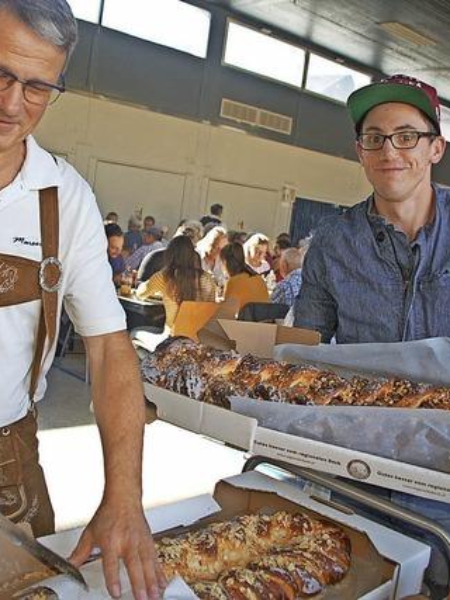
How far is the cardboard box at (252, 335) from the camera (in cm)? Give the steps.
Opposite edges: (199, 332), (319, 344)
True span ≈ 25.3 cm
Span in pixels = √((319 - 199)² + (344 - 332)²) = 121 px
Focal length ≈ 750 px
Distance from the camera = focal length × true span / span in pixels = 750 × 25.3 / 121 = 156.8 cm
